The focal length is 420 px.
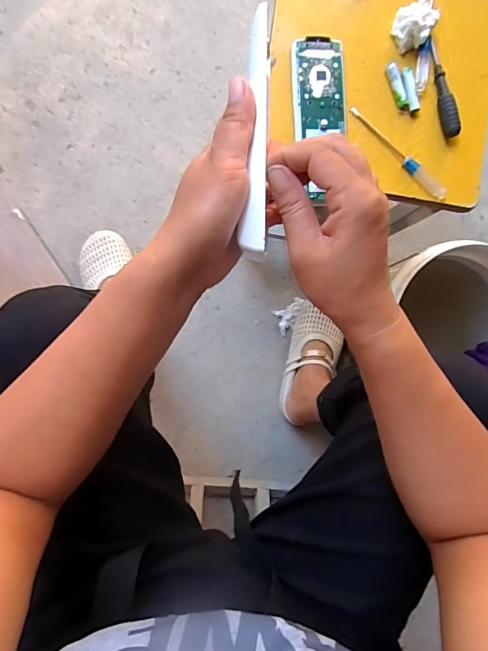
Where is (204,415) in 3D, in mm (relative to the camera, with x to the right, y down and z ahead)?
(-78, 178, 824)

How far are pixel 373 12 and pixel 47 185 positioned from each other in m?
0.642

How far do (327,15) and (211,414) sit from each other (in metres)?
0.649

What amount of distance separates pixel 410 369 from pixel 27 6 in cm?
96.8

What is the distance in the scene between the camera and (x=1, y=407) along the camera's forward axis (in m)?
0.286

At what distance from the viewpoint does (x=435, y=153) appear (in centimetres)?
42.2

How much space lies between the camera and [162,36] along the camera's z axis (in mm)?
830

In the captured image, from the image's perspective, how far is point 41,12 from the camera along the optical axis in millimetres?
806

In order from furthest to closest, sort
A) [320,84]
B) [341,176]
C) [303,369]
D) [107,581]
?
1. [303,369]
2. [320,84]
3. [107,581]
4. [341,176]

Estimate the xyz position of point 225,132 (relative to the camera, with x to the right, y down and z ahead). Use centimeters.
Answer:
(-1.2, -12.0, 26.4)

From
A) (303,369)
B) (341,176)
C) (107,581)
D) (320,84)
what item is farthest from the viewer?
(303,369)

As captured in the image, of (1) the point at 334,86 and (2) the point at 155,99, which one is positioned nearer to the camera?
(1) the point at 334,86

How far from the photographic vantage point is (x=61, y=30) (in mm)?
809

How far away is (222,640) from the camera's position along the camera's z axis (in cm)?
26.6

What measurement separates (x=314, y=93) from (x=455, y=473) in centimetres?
35.1

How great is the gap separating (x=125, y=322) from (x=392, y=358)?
178 millimetres

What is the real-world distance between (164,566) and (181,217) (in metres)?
0.355

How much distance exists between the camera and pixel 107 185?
0.826 m

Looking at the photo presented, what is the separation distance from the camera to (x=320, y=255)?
0.862 ft

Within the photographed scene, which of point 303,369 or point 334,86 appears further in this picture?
point 303,369

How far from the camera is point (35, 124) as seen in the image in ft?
2.645

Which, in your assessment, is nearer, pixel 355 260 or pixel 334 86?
pixel 355 260

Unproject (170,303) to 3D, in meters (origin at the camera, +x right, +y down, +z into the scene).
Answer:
(-0.049, -0.015, 0.282)
